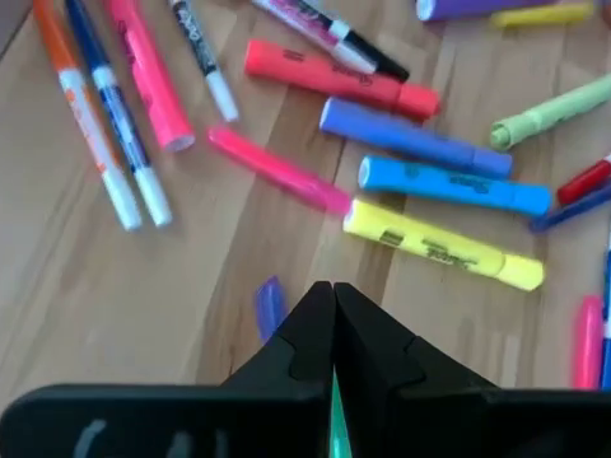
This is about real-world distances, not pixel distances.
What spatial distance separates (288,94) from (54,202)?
0.140 meters

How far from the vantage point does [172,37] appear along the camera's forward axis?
0.785 feet

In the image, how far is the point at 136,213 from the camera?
204 millimetres

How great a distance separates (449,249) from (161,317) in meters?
0.156

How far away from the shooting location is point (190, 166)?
0.730 feet

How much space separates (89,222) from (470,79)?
25.3cm

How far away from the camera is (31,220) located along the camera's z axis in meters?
0.198

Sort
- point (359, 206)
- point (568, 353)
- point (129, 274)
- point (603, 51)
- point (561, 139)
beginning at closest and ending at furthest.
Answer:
1. point (129, 274)
2. point (359, 206)
3. point (568, 353)
4. point (561, 139)
5. point (603, 51)

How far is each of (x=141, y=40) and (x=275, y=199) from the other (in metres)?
0.111

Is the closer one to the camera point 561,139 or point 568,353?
point 568,353

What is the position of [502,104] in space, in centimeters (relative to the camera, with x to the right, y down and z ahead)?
(13.4, -8.4, 28.1)

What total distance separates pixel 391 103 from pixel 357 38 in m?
0.048

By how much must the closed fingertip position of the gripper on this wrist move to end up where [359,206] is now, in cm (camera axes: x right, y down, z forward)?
(2.0, -3.2, 11.3)

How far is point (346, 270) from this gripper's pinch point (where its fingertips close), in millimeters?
119

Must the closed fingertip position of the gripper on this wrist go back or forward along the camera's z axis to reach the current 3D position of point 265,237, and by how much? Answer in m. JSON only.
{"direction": "forward", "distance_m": 0.112}

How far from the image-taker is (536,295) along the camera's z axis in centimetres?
25.0

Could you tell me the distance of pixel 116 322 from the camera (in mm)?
195

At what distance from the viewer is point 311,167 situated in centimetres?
23.8

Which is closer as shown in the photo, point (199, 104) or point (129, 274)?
point (129, 274)

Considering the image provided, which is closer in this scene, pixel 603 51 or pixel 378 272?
pixel 378 272

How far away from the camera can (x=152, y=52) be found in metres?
0.220

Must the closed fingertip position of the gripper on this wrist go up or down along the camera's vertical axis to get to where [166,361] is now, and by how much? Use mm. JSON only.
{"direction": "down", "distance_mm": 43}

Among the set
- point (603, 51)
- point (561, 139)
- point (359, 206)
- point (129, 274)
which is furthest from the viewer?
point (603, 51)

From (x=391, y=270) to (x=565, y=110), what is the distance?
0.546ft

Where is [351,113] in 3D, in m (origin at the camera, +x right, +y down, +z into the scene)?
(0.026, -0.066, 0.236)

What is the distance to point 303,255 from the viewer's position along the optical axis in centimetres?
22.4

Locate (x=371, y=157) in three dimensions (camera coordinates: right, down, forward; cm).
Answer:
(3.7, -4.0, 23.3)
